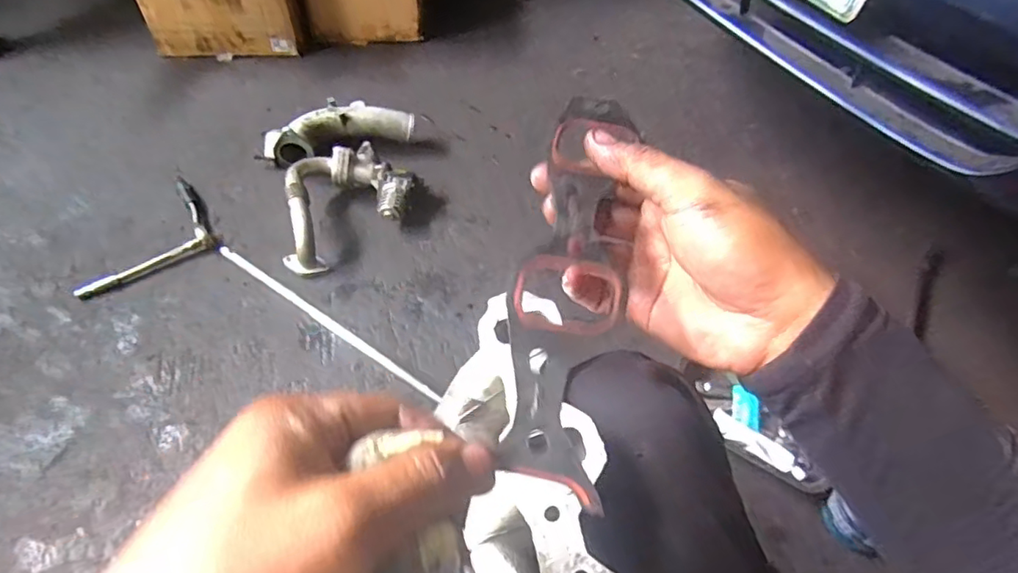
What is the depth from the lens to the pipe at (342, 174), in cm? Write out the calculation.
Edges: (324, 156), (324, 272)
Physical size across the line of sight: about 21.5 cm
Apparent size = 272 - 156 = 116 px
Focal length: about 580 px
Depth = focal length * physical size / apparent size = 580 * 21.5 / 116 = 107.5 cm
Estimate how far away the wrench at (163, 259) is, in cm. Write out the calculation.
Edges: (188, 182), (80, 300)
Physical size across the line of sight: about 28.3 cm
Apparent size = sqrt((188 - 80)^2 + (300 - 182)^2) = 160 px
Depth = focal length * physical size / apparent size = 580 * 28.3 / 160 = 102.6 cm
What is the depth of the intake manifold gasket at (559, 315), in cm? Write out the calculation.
Edges: (588, 98), (545, 480)
Physical size across the line of sight: about 19.5 cm
Apparent size = sqrt((588 - 545)^2 + (480 - 98)^2) = 384 px
Depth = focal length * physical size / apparent size = 580 * 19.5 / 384 = 29.5 cm
